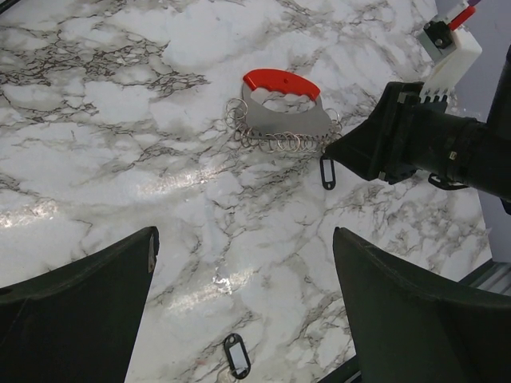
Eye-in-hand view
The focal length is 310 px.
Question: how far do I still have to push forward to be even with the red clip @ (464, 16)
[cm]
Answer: 19.8 cm

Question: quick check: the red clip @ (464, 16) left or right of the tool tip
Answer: Right

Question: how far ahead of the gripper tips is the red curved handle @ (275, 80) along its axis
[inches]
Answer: 11.0 in

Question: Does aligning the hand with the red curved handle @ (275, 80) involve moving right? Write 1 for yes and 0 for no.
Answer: 1

